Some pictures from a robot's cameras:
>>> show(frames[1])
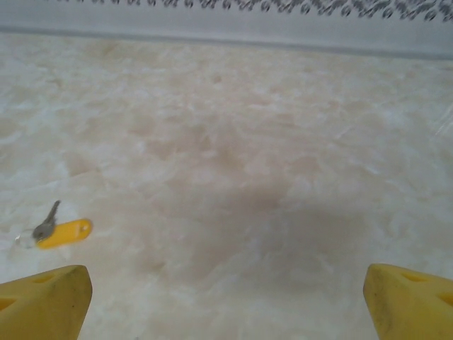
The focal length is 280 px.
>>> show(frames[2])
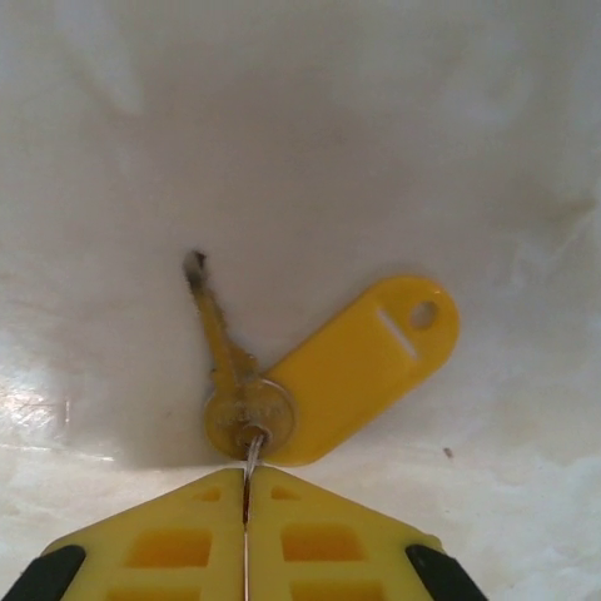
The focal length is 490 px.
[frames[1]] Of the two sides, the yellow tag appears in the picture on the left.
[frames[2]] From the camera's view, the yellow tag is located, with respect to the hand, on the right.
